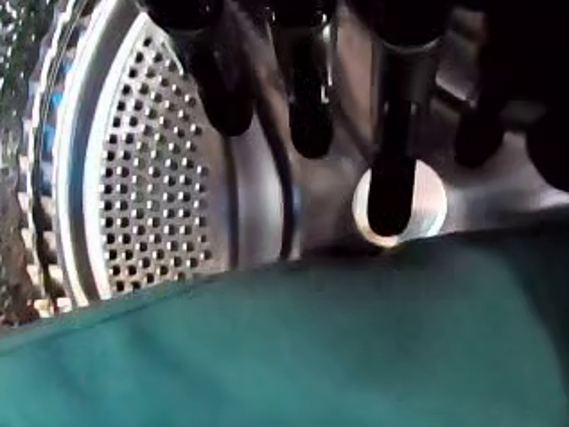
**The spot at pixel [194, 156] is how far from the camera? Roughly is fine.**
0.51 meters.

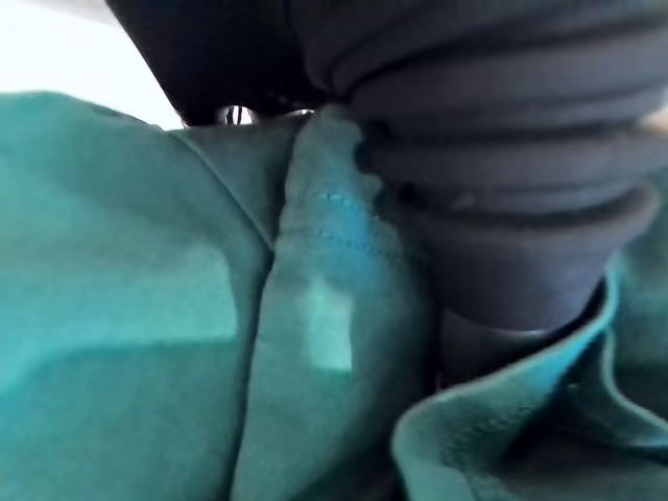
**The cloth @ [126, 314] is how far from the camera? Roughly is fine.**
0.06 meters.

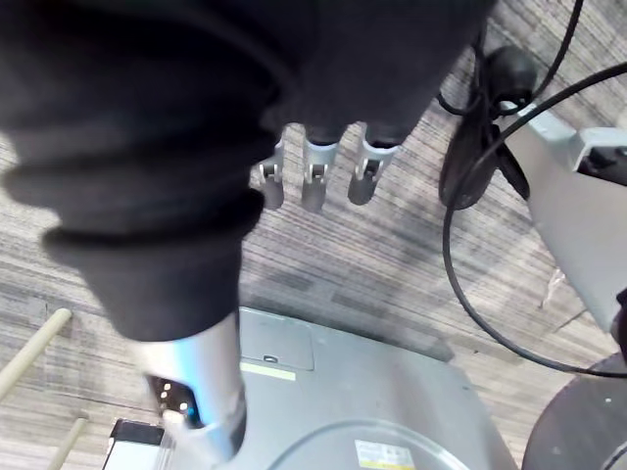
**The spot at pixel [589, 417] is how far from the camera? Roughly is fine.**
0.34 meters.

